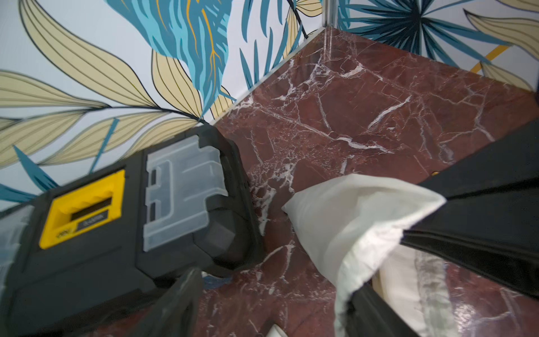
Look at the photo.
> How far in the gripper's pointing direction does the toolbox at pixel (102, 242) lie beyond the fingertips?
0.103 metres
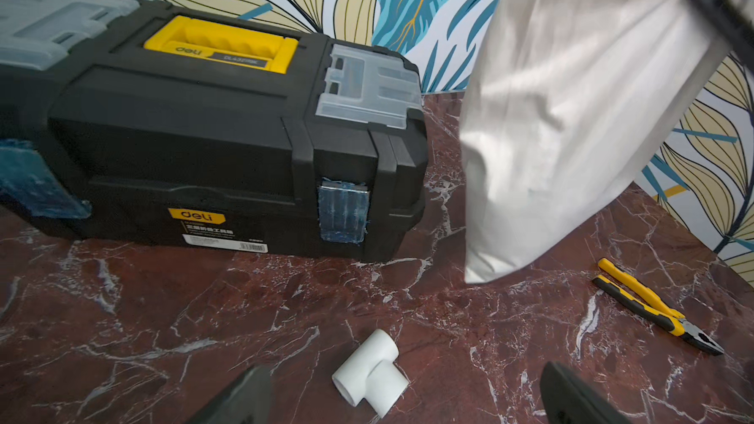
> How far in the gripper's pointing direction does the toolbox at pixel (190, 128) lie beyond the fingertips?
0.161 metres
